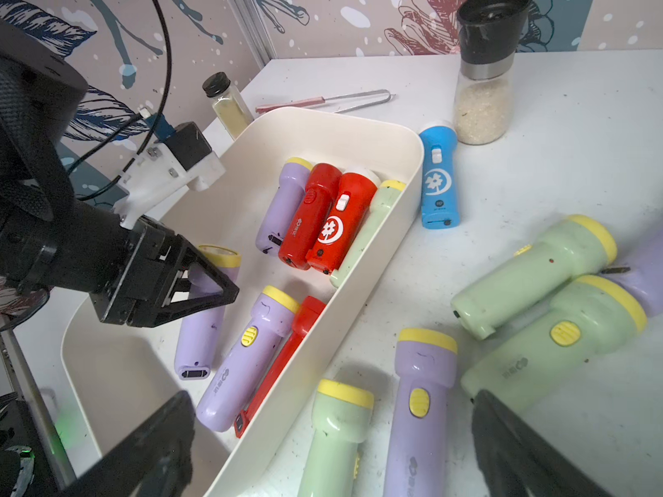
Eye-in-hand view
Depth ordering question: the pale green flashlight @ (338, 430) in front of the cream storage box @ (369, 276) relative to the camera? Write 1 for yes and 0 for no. 1
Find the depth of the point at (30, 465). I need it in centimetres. Close to 29.6 centimetres.
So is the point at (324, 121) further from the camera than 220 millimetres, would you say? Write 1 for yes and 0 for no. 1
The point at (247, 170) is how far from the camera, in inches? 15.6 inches, roughly.
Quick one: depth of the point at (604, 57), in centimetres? The camera is 35.1 centimetres from the point at (604, 57).
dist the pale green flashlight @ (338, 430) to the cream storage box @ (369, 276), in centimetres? Around 11.4 centimetres, point to point.
